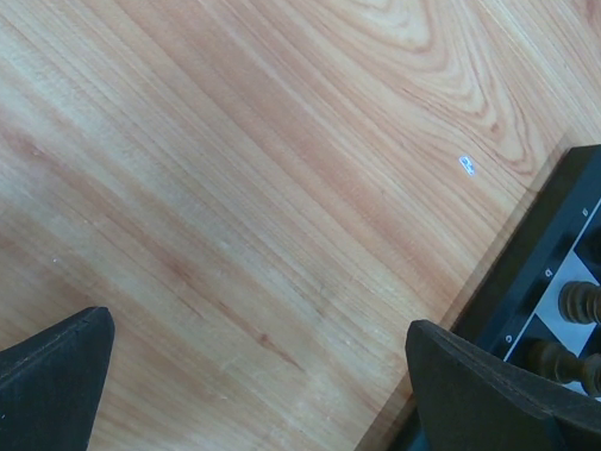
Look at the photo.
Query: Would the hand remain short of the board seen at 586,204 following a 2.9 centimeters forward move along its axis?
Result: Yes.
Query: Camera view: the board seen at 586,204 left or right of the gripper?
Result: right
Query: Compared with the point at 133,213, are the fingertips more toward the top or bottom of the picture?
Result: Bottom.
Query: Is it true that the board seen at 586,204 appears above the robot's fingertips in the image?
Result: Yes.
